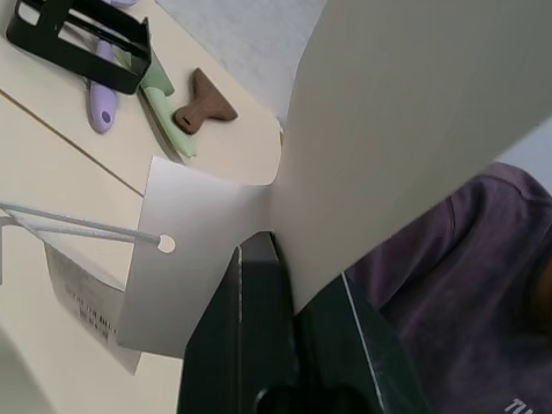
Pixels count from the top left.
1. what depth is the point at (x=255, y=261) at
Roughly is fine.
Estimated at 3 inches.
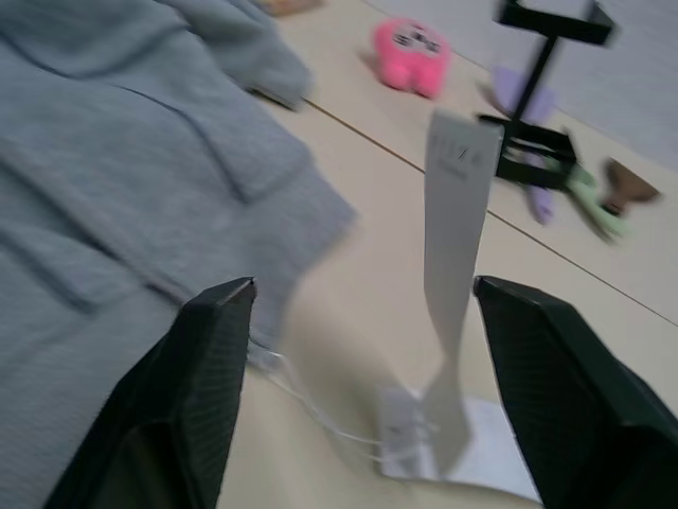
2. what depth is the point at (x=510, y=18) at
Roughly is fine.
Estimated at 11 inches.
